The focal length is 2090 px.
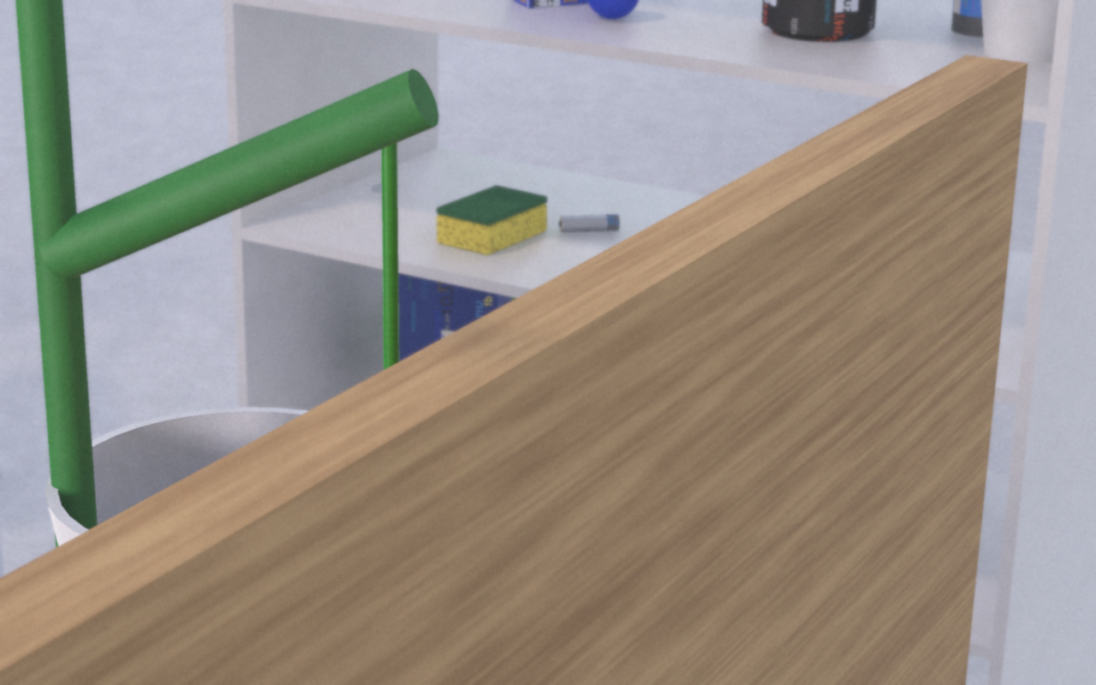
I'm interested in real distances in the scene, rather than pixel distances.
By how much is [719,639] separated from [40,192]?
0.646 ft

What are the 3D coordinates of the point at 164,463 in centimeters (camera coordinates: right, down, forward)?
(-10.2, 3.2, 55.5)

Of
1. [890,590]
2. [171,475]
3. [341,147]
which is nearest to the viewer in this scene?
[341,147]

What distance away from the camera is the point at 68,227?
48.7cm

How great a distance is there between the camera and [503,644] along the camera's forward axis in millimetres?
419

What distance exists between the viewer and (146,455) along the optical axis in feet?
1.81

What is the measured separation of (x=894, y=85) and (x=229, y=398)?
1.76 metres

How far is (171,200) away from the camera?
0.48 meters

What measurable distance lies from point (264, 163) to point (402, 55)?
1.49m

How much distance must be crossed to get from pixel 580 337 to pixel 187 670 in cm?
12.5

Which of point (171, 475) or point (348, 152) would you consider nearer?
point (348, 152)

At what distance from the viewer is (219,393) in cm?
305.1

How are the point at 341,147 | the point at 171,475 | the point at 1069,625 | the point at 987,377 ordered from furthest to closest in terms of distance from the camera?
the point at 1069,625 → the point at 987,377 → the point at 171,475 → the point at 341,147

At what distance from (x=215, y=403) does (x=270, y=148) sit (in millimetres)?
2583

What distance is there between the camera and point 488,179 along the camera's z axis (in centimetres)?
192.3

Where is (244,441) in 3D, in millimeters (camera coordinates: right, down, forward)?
(-82, 27, 561)

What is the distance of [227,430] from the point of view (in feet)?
1.84

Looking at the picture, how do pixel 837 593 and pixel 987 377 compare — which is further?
pixel 987 377

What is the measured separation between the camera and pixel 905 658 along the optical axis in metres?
0.66

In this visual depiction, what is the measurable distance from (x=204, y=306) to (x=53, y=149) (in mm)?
2952

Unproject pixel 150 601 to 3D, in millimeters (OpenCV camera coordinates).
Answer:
(-60, 39, 316)

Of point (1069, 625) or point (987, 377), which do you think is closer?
point (987, 377)

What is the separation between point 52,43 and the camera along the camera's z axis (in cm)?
47.3
